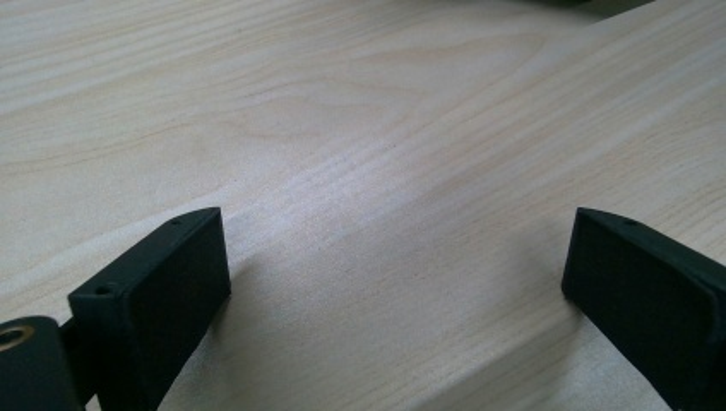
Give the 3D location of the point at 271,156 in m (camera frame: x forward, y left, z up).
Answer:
(0.131, 0.032, 0.017)

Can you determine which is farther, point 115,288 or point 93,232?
point 93,232

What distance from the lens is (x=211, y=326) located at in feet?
0.299

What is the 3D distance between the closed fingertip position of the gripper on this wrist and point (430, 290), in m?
0.021

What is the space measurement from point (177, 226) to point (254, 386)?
4.4 cm

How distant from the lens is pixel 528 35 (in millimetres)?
158

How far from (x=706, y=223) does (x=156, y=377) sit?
0.524 ft

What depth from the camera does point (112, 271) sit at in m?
0.065

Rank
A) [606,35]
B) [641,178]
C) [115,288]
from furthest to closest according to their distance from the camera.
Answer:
1. [606,35]
2. [641,178]
3. [115,288]

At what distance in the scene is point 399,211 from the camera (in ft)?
0.397

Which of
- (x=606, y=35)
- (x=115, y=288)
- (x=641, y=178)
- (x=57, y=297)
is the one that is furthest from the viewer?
(x=606, y=35)

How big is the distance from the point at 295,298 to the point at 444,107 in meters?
0.089

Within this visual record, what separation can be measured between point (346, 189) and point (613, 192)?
9.0cm

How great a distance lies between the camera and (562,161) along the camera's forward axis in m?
0.130

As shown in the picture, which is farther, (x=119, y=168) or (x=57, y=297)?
(x=119, y=168)

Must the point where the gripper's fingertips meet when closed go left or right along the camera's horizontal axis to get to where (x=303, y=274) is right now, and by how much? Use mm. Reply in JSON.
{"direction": "left", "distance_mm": 27}

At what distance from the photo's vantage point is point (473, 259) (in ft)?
0.372

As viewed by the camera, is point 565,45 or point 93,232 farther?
point 565,45

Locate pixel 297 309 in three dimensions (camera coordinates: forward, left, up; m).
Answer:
(0.106, 0.019, -0.029)

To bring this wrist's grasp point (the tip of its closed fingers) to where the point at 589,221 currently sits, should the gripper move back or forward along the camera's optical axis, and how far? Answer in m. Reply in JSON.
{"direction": "back", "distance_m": 0.032}

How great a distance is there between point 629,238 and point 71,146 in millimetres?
171

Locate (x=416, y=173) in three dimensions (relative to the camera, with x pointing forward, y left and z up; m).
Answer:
(0.128, -0.018, 0.011)

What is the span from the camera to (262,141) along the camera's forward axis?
13.4cm

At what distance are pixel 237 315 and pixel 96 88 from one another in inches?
4.67

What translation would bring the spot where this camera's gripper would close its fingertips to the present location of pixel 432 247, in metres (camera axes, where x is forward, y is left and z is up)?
(0.002, -0.012, -0.005)

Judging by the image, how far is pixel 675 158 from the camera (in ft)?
0.430

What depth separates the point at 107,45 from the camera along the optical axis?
0.521 feet
